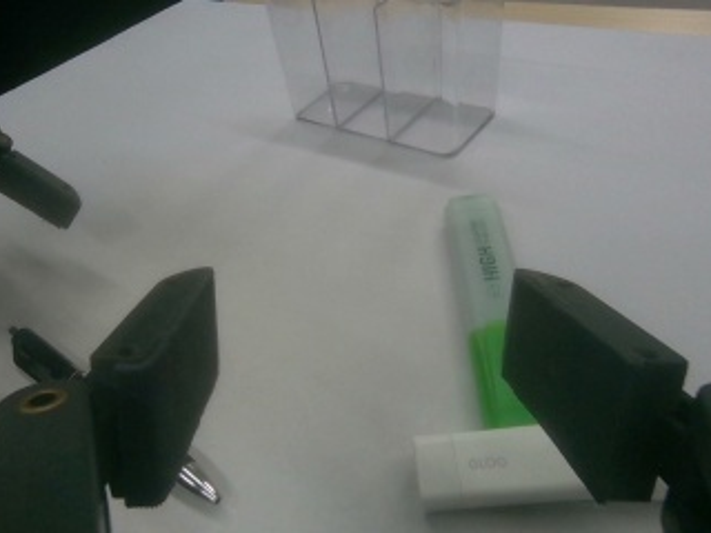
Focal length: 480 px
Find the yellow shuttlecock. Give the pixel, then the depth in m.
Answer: not in this picture
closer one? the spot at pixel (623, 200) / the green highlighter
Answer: green highlighter
